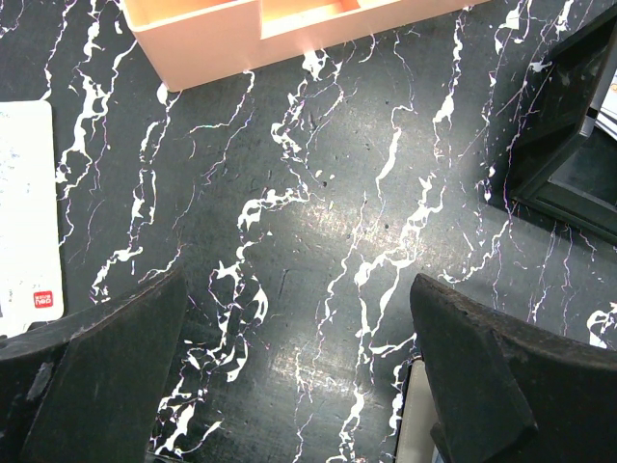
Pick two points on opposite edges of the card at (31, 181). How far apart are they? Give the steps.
Physical size: about 17.7 cm
Opposite edges: (31, 101), (31, 323)
Size in pixels = 323 - 101 = 222 px
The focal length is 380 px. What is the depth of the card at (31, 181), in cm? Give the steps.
Depth = focal length * physical size / size in pixels = 380 * 17.7 / 222 = 30.3 cm
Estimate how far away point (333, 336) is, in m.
0.312
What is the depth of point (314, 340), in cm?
31.1
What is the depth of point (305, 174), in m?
0.319
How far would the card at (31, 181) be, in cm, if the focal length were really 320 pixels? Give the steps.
Depth = focal length * physical size / size in pixels = 320 * 17.7 / 222 = 25.5 cm
